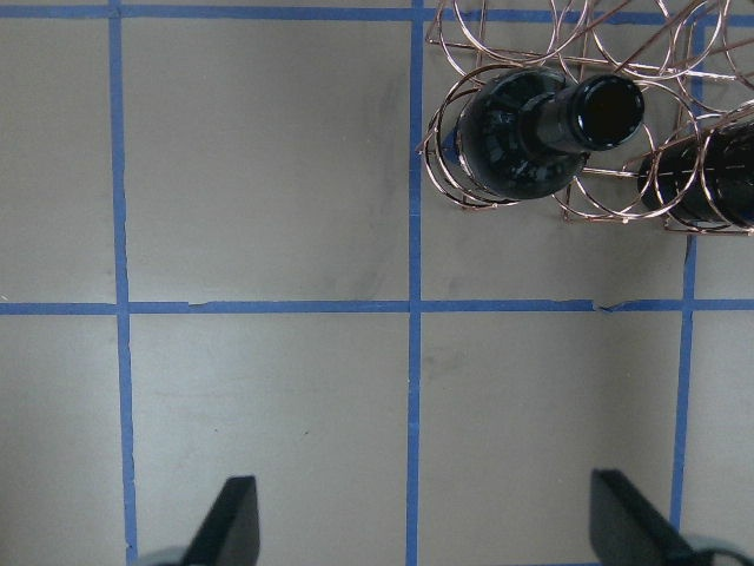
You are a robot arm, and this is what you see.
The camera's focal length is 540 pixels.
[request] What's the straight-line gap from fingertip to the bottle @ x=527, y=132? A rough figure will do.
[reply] 18 centimetres.
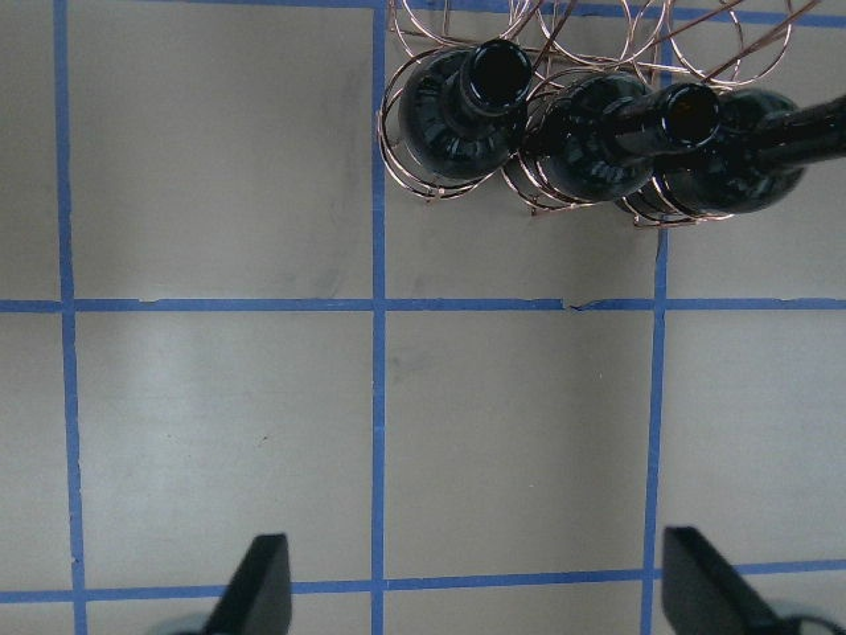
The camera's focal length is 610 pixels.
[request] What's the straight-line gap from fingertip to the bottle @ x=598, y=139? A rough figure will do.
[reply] 24 centimetres.
